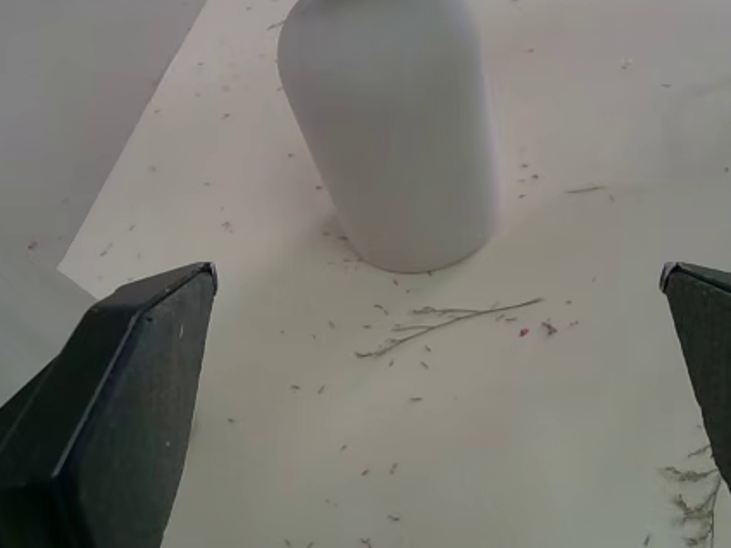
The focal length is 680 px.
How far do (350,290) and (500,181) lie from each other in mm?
87

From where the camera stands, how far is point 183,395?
0.296 feet

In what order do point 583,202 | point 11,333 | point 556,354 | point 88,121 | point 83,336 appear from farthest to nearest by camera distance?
1. point 88,121
2. point 583,202
3. point 556,354
4. point 11,333
5. point 83,336

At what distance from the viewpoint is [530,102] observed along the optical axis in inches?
13.60

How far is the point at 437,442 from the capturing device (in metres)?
0.242

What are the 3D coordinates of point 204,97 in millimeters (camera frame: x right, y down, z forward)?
(-103, -113, 430)

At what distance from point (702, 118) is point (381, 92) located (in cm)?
17.3

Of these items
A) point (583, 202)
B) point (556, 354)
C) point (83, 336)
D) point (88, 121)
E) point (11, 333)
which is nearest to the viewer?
point (83, 336)

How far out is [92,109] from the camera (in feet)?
1.498

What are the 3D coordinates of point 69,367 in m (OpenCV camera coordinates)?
(-0.031, 0.010, 0.071)

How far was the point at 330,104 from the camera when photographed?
229 mm

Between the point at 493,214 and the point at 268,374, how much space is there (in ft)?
0.379

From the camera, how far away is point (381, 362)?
26.9 centimetres

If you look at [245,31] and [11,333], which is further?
[245,31]

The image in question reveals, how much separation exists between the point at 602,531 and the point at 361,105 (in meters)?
0.155

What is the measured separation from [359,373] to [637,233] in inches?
4.97

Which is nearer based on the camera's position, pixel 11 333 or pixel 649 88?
pixel 11 333

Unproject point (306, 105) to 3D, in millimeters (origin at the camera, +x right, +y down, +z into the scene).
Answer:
(-21, -59, 236)

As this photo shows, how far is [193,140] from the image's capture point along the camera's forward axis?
1.321 feet

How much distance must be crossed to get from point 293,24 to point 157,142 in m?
0.209

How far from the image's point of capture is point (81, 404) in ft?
0.219

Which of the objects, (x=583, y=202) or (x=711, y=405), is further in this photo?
(x=583, y=202)

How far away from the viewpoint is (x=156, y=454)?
8.0 centimetres
